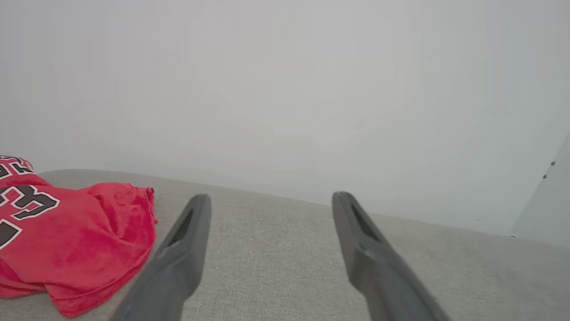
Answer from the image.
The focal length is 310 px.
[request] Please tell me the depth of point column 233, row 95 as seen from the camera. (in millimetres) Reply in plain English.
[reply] Roughly 599 millimeters.
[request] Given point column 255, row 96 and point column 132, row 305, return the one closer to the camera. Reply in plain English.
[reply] Point column 132, row 305, it seems.
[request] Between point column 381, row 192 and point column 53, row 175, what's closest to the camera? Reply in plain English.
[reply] I'd say point column 53, row 175.
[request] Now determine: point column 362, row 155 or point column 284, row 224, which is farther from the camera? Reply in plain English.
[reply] My answer is point column 362, row 155.
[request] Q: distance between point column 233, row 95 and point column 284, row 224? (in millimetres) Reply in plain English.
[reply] That's roughly 293 millimeters.
